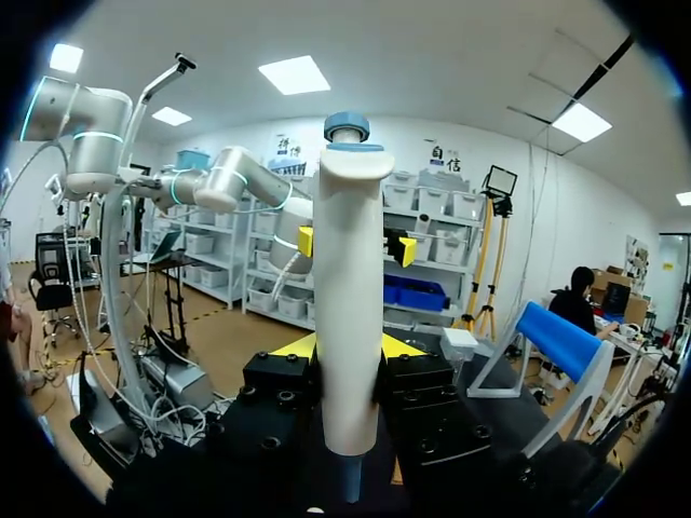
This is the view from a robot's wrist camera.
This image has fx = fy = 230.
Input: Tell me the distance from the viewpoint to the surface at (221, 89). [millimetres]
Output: 1906 mm.
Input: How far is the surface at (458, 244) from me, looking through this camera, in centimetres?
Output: 180.4 cm.
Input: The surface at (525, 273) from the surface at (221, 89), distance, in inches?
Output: 166.7 in.
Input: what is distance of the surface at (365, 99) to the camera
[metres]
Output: 2.173 m.
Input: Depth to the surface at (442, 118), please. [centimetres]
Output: 221.2 cm.
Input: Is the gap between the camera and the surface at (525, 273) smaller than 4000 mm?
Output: Yes.
